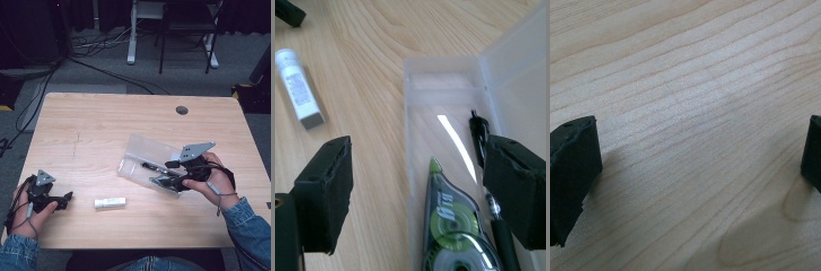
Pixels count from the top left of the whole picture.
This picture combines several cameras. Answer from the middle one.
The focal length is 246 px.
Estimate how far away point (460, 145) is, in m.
0.207
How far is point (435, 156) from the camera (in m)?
0.202
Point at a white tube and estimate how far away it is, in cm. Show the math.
Pixel: (298, 87)
Opposite edges: (287, 92), (308, 83)
Size in pixels = sqrt((308 - 287)**2 + (92 - 83)**2) = 23 px
Actual size ~ 2.0 cm
Depth = focal length * actual size / size in pixels = 246 * 2.0 / 23 = 21.4 cm
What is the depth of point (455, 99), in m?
0.232
